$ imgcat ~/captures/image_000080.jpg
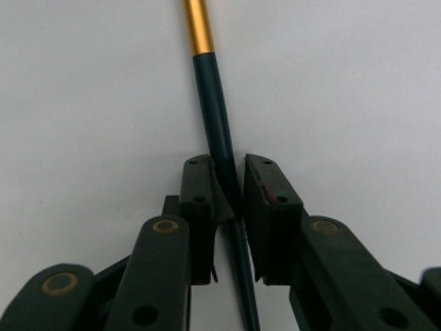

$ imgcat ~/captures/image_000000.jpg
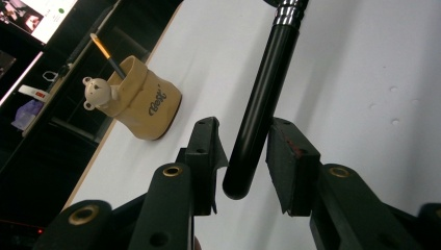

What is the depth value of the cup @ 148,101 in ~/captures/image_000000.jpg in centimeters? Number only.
26.4
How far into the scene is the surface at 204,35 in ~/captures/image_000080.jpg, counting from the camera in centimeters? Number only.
9.4
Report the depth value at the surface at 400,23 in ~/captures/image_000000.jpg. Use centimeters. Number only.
15.2
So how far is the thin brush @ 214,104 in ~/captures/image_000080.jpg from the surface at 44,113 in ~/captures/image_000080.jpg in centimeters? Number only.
5.7
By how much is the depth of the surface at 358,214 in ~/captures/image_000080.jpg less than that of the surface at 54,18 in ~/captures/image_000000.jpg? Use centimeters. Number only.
131.3
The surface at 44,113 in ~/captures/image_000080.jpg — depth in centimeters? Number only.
9.6
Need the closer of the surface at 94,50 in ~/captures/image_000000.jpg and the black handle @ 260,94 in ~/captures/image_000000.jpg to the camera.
black handle @ 260,94 in ~/captures/image_000000.jpg
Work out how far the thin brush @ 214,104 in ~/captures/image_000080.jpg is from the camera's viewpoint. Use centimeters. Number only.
9.6
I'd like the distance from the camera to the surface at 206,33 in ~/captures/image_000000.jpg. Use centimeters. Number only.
35.7
